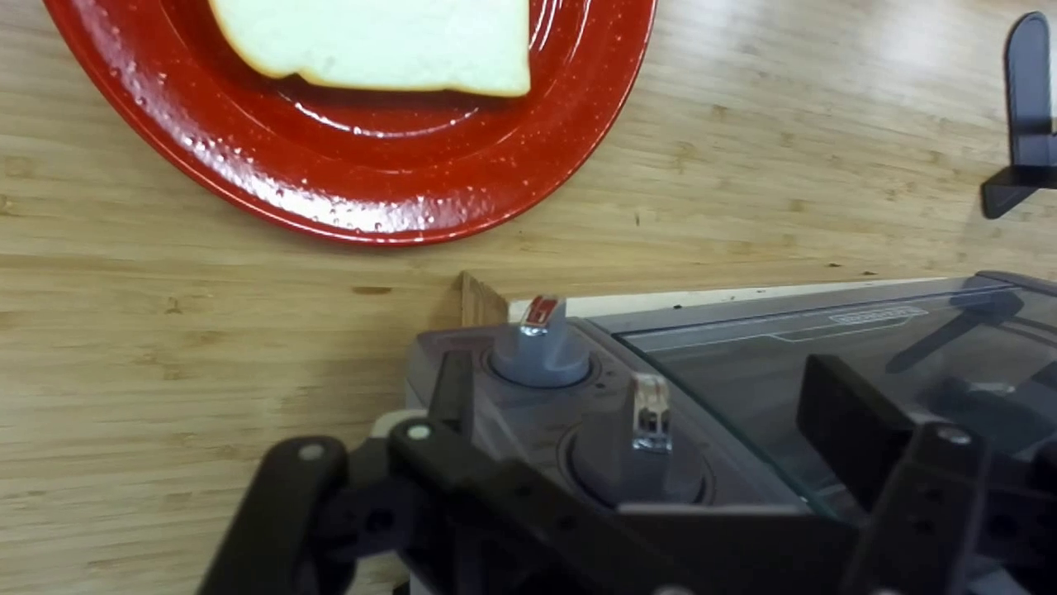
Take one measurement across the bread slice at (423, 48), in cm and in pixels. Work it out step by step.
Real size ≈ 12.3 cm
Opposite edges: (234, 48), (528, 48)
Size in the image = 528 − 234 = 294 px
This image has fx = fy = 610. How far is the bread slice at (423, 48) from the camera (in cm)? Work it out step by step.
Distance = focal length × real size / size in the image = 610 × 12.3 / 294 = 25.5 cm
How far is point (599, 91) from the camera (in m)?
0.30
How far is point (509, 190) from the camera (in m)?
0.30
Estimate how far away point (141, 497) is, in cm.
28.3
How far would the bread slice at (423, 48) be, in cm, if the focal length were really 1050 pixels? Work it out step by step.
Distance = focal length × real size / size in the image = 1050 × 12.3 / 294 = 43.9 cm
